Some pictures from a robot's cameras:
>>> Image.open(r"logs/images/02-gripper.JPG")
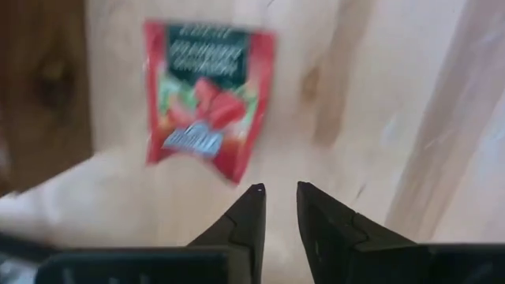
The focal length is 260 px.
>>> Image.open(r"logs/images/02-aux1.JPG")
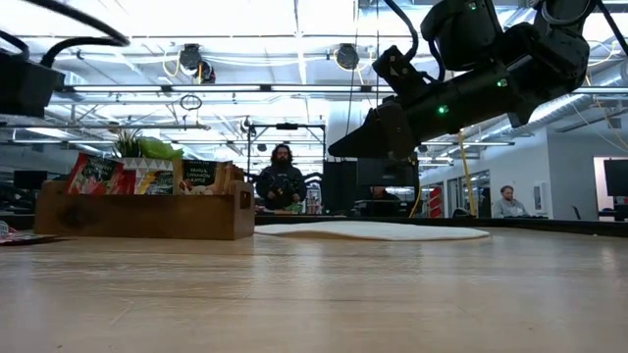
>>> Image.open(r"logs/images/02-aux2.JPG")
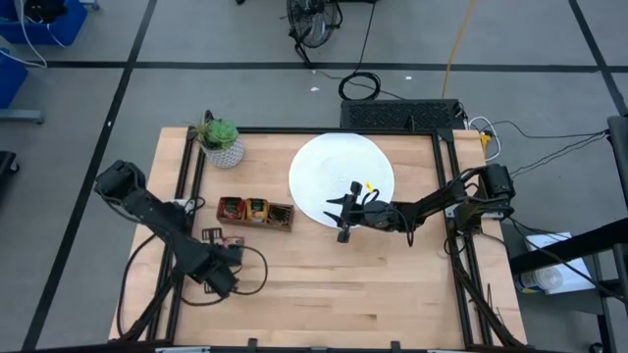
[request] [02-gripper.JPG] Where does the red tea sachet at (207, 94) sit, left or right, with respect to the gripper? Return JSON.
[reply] {"value": "left"}
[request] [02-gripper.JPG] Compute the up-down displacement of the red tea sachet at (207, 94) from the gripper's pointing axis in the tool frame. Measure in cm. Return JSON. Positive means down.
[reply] {"down_cm": -3.5}
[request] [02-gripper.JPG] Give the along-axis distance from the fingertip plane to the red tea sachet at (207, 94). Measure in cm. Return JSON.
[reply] {"value_cm": 3.7}
